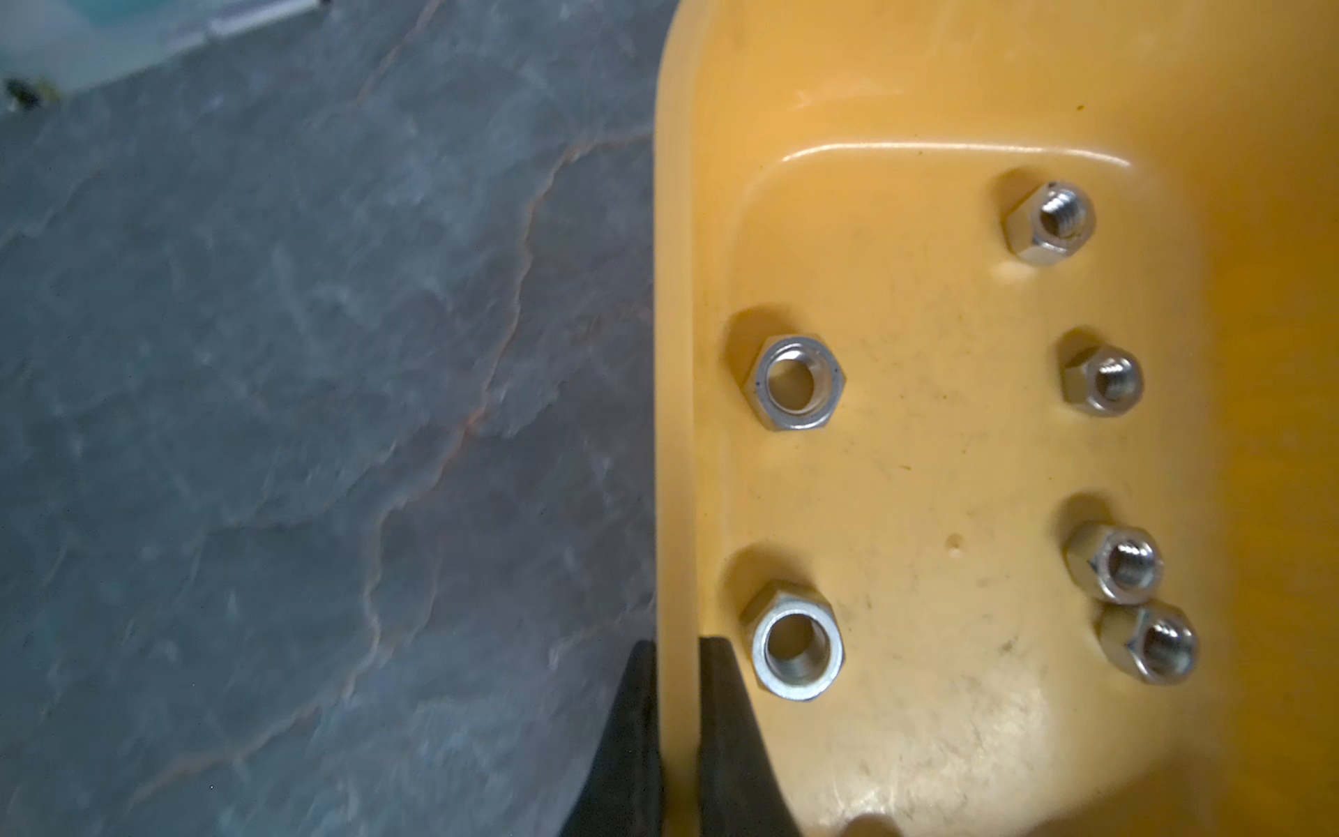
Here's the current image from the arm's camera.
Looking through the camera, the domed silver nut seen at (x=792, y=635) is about 12 centimetres away.
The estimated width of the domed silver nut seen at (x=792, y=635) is 2 centimetres.
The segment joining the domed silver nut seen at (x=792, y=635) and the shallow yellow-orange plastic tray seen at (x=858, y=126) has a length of 13 centimetres.
